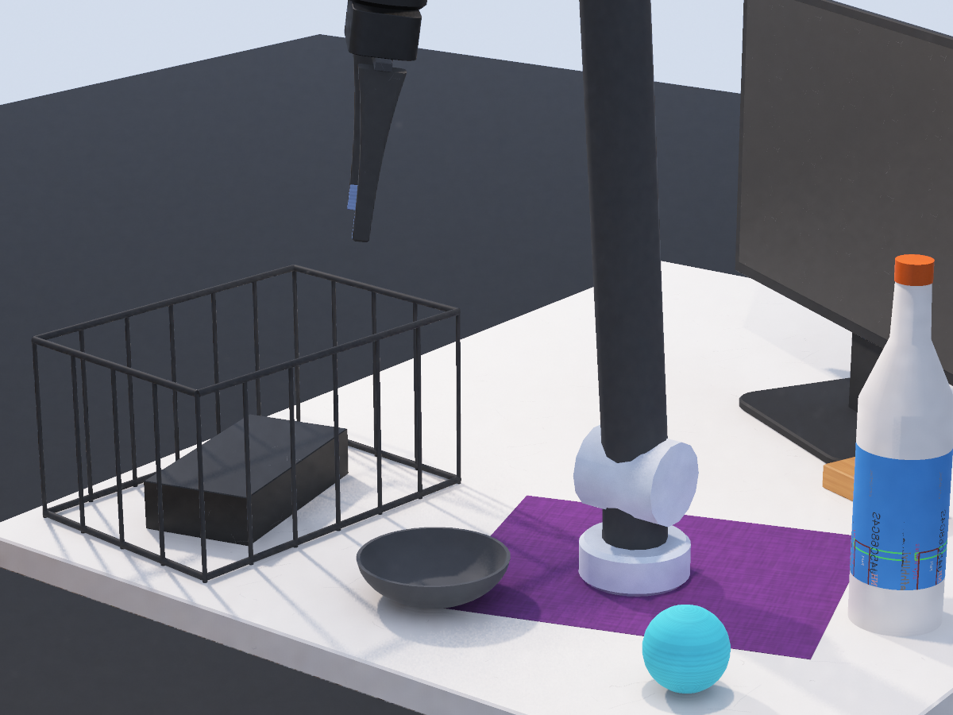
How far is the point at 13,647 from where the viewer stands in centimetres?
349.1

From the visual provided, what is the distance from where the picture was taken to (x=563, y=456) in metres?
2.291

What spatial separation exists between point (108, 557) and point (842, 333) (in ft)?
3.173

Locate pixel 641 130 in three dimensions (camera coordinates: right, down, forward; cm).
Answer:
(12.8, -17.6, 184.8)

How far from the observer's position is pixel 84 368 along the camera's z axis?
2.141 metres

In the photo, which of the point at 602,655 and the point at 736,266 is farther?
the point at 736,266

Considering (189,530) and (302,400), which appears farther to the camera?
(302,400)

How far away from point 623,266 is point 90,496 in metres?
0.588

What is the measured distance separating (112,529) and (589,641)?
1.566ft

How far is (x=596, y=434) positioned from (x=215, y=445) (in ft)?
1.308

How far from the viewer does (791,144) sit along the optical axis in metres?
2.418

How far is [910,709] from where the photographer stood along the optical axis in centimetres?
177.6

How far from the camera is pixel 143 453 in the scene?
4267 mm

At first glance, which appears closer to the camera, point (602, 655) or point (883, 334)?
point (602, 655)

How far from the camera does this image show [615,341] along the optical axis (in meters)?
1.914

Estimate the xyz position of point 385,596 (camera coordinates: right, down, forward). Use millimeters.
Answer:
(-74, 194, 1939)

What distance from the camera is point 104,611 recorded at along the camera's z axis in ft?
11.847
